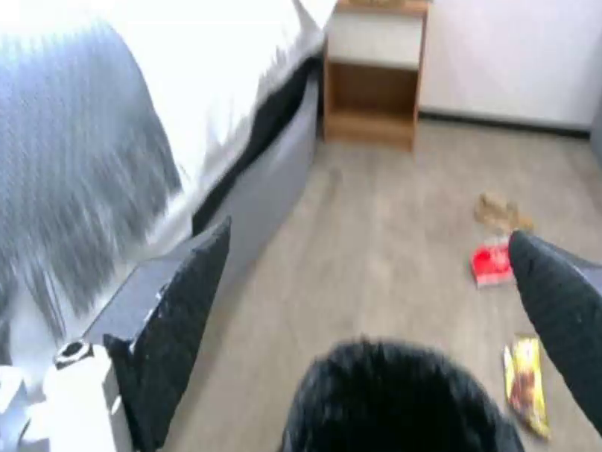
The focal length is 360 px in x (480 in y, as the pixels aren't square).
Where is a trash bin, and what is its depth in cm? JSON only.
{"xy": [397, 413], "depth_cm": 50.8}
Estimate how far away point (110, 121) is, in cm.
42.5
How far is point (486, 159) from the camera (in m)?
1.55
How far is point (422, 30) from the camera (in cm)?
135.6
